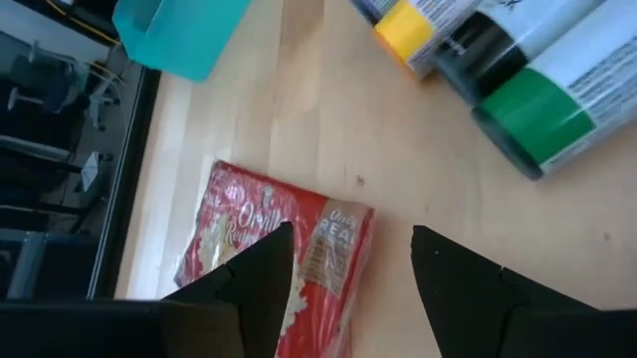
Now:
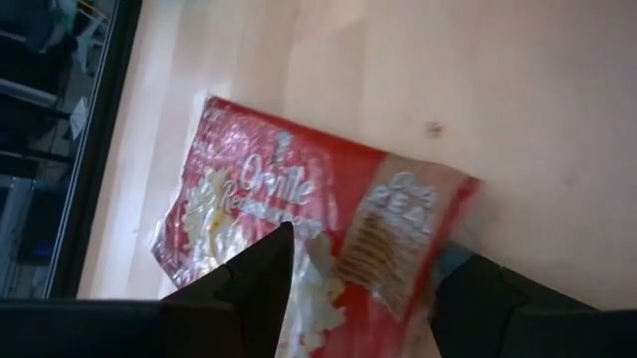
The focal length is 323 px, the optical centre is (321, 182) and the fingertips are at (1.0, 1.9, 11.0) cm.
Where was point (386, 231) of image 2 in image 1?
[329, 246]
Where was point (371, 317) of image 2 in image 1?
[322, 304]
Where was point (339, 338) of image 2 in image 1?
[303, 317]
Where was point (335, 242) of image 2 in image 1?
[300, 257]
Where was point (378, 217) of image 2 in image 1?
[324, 238]
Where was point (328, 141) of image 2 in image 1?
[295, 191]
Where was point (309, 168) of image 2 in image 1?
[284, 210]
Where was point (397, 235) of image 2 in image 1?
[335, 248]
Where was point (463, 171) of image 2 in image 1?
[367, 205]
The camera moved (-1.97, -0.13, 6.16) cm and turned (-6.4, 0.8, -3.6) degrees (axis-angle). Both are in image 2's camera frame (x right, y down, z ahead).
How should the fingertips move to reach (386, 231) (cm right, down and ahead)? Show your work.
In image 1: (329, 246)
Lens distortion: small
With the camera's turn undone = (329, 246) rotated by (6.4, -0.8, 3.6) degrees = (322, 209)
Parallax in x = 322 - 386 = -64 px
Pixels from centre = 322 - 321 = 1 px
Depth = (focal length · move right - pixels from centre · move ahead) / parallax = (323 · (-1.97) - 1 · 6.16) / (-64) = (-636.31 - 6.16) / (-64) = -642.47 / (-64) = 10.0 cm
Right of the camera = (x - centre x) · depth / focal length = (386 - 321) · 10.0 / 323 = 2.0 cm
Down from the camera = (y - centre y) · depth / focal length = (231 - 182) · 10.0 / 323 = 1.5 cm
Offset = (right, down, depth) - fingertips = (2.0, 1.5, 10.0) - (1.0, 1.9, 11.0) = (1.0, -0.4, -1.0) cm
Is that point where the fingertips would close? yes
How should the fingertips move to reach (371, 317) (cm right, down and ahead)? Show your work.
In image 1: (322, 304)
Lens distortion: small
With the camera's turn undone = (322, 304) rotated by (6.4, -0.8, 3.6) degrees = (311, 264)
Parallax in x = 311 - 371 = -60 px
Pixels from centre = 311 - 321 = -10 px
Depth = (focal length · move right - pixels from centre · move ahead) / parallax = (323 · (-1.97) - (-10) · 6.16) / (-60) = (-636.31 - (-61.6)) / (-60) = -574.71 / (-60) = 9.6 cm
Right of the camera = (x - centre x) · depth / focal length = (371 - 321) · 9.6 / 323 = 1.5 cm
Down from the camera = (y - centre y) · depth / focal length = (317 - 182) · 9.6 / 323 = 4.0 cm
Offset = (right, down, depth) - fingertips = (1.5, 4.0, 9.6) - (1.0, 1.9, 11.0) = (0.5, 2.1, -1.4) cm
Is that point where the fingertips would close? maybe
